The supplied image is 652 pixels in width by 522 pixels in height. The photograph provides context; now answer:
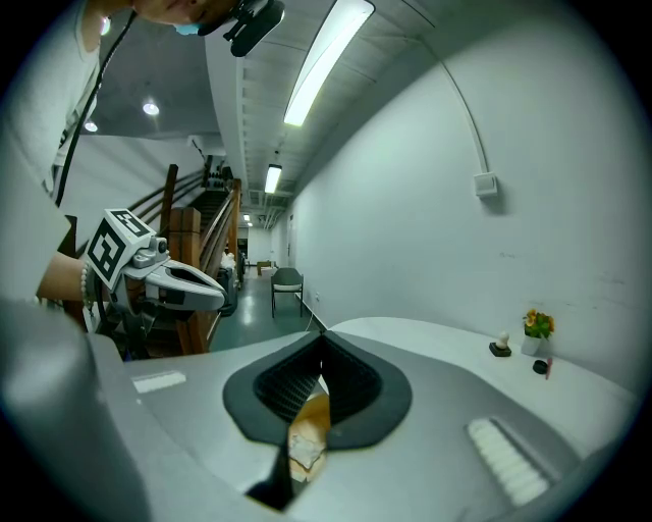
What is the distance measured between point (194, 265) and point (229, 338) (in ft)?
3.569

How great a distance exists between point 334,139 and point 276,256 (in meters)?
3.753

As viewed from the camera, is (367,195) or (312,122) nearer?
(367,195)

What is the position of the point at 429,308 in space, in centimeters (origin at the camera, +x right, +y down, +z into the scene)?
(49.9, 24.4, 64.0)

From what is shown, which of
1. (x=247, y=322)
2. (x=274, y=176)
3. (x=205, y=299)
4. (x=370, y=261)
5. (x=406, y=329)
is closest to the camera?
(x=205, y=299)

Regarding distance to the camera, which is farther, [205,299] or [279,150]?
[279,150]

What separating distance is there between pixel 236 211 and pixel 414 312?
287.9cm

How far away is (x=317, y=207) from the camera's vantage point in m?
1.989

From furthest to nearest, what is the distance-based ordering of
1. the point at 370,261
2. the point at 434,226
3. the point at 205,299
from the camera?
the point at 370,261 → the point at 434,226 → the point at 205,299

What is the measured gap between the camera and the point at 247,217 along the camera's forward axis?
4143 mm

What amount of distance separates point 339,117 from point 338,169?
2.206 ft

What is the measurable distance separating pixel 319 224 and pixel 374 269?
1.119 metres

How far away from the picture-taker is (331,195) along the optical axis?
1601 mm

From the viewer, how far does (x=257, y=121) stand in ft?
4.481

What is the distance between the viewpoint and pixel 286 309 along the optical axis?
7.843ft

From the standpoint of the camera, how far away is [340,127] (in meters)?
1.396

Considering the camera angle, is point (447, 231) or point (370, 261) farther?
point (370, 261)

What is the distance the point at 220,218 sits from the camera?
165.1cm

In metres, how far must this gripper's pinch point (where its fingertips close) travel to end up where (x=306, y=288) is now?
2.352

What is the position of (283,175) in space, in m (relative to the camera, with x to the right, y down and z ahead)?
(-0.847, -1.651, 2.825)

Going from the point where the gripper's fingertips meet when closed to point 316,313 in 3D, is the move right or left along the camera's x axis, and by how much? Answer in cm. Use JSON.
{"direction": "left", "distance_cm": 12.2}

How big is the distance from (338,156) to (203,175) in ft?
14.376

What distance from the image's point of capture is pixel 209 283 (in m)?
0.186

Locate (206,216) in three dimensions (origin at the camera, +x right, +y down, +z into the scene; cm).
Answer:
(-285.7, -98.7, 307.3)

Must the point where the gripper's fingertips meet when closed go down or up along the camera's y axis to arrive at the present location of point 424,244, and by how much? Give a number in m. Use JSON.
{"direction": "up", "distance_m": 0.120}

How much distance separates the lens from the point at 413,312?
724mm

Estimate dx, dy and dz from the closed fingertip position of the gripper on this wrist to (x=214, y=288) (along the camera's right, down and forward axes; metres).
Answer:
(-0.148, -0.011, 0.078)
